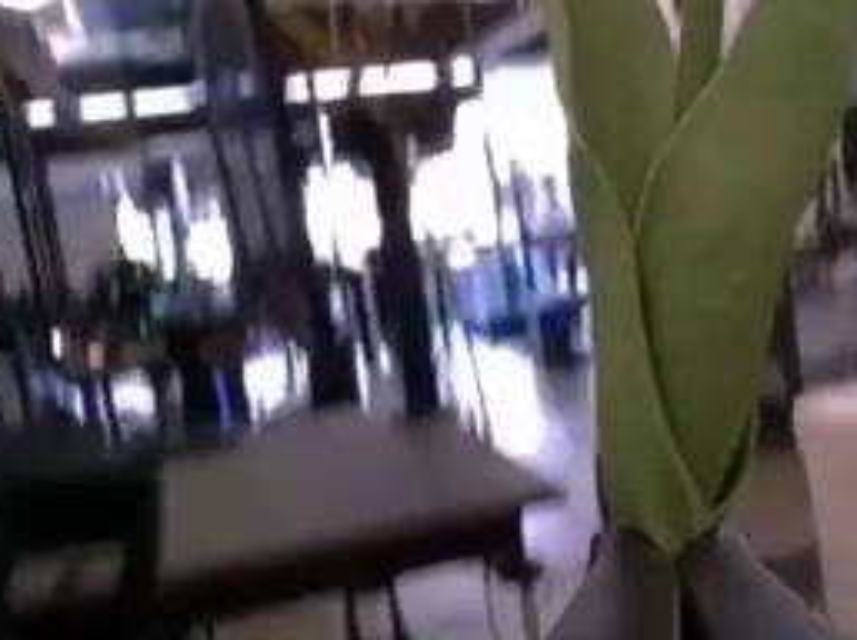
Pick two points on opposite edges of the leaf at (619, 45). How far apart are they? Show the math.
Real size: about 1.2 cm
Endpoints: (555, 59), (669, 35)
Apparent size = sqrt((669 - 555)^2 + (59 - 35)^2) = 116 px
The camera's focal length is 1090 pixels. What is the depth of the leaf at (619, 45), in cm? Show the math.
Depth = focal length * real size / apparent size = 1090 * 1.2 / 116 = 11.3 cm
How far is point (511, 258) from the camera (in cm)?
542.1
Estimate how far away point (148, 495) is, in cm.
28.0
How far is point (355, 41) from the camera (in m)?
5.13
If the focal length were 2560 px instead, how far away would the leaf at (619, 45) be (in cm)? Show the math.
Depth = focal length * real size / apparent size = 2560 * 1.2 / 116 = 26.5 cm
